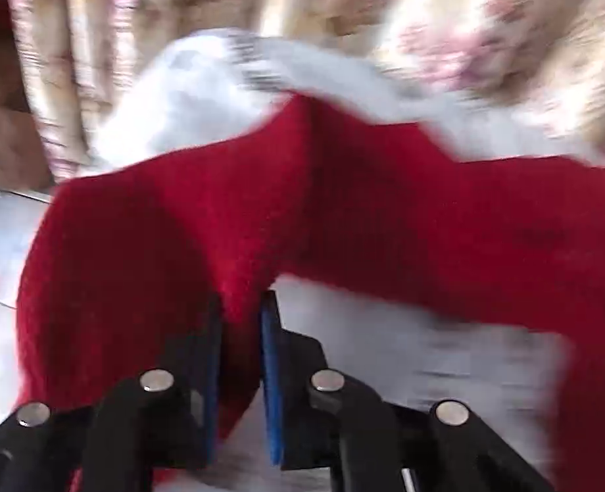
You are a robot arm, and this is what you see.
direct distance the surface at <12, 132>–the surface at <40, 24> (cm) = 47.9
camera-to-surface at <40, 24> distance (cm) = 40.8
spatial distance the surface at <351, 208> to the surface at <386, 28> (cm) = 43.3
